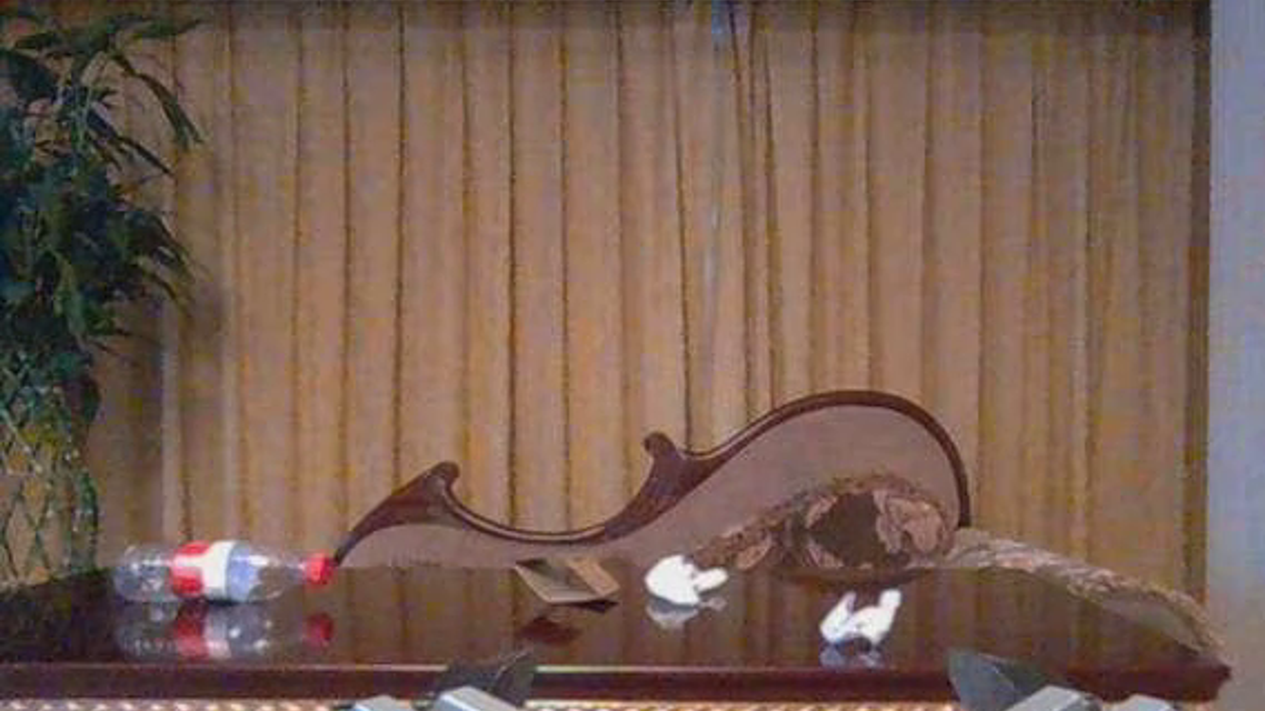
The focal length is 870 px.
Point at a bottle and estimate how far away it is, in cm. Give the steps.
Pixel: (201, 569)
Opposite edges: (114, 571), (332, 571)
Apparent size = 332 − 114 = 218 px
True size ≈ 21.4 cm
Depth = focal length × true size / apparent size = 870 × 21.4 / 218 = 85.4 cm
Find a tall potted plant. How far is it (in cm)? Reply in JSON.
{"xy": [92, 249], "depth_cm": 210.2}
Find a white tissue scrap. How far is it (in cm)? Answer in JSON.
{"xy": [848, 621], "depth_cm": 70.5}
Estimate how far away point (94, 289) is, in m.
2.170
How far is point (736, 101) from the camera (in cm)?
274.5
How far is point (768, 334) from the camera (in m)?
2.774
